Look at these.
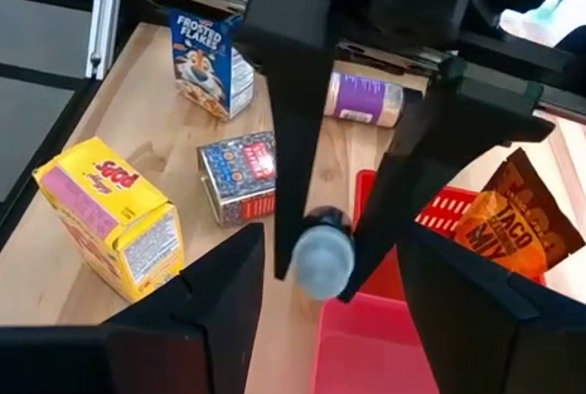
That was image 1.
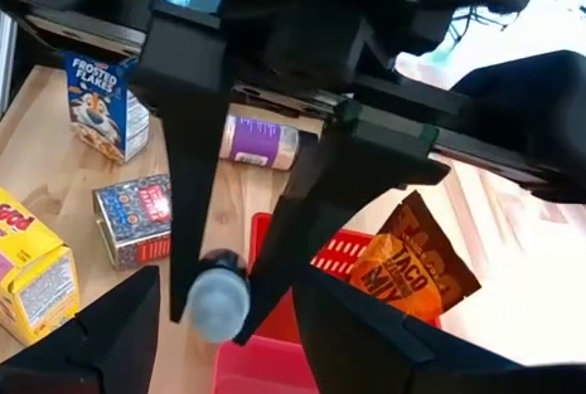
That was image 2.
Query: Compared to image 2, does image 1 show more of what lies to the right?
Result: no
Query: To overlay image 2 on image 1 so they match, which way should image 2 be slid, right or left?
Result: right
